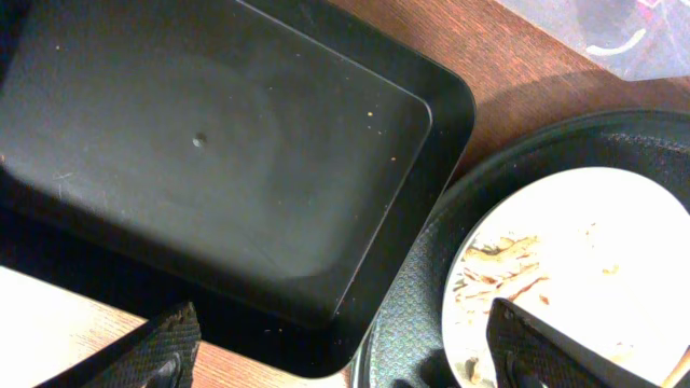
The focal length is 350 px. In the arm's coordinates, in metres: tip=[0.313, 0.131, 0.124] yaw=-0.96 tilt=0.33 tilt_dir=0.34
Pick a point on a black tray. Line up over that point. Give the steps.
Black tray: pixel (233, 135)
Where the gripper would land: (325, 219)
Gap right in the image ≈ -0.056 m
Gap up in the image ≈ 0.053 m
Image right, in the arm's axes = (cos(yaw), sin(yaw)) = (cos(-0.96), sin(-0.96)) = (0.574, -0.819)
Image up, in the arm's axes = (-sin(yaw), cos(yaw)) = (0.819, 0.574)
Move = gap right × image right + gap up × image up = -0.056 × (0.574, -0.819) + 0.053 × (0.819, 0.574) = (0.011, 0.076) m
Target = tip + move = (0.313, 0.131) + (0.011, 0.076) = (0.324, 0.207) m
Length of the move = √(0.011² + 0.076²) = 0.077 m
Lined up before moving (within 0.02 m)? 0.077 ≥ 0.02, so no
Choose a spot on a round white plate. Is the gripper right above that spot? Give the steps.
Round white plate: pixel (605, 220)
Where the gripper would land: (325, 219)
Gap right in the image ≈ 0.194 m
Gap up in the image ≈ -0.002 m
Image right, in the arm's axes = (cos(yaw), sin(yaw)) = (cos(-0.96), sin(-0.96)) = (0.574, -0.819)
Image up, in the arm's axes = (-sin(yaw), cos(yaw)) = (0.819, 0.574)
Move = gap right × image right + gap up × image up = 0.194 × (0.574, -0.819) + (-0.002) × (0.819, 0.574) = (0.110, -0.160) m
Target = tip + move = (0.313, 0.131) + (0.110, -0.160) = (0.423, -0.029) m
Length of the move = √(0.110² + (-0.160)²) = 0.194 m
Lined up (within 0.02 m)? 0.194 ≥ 0.02, so no
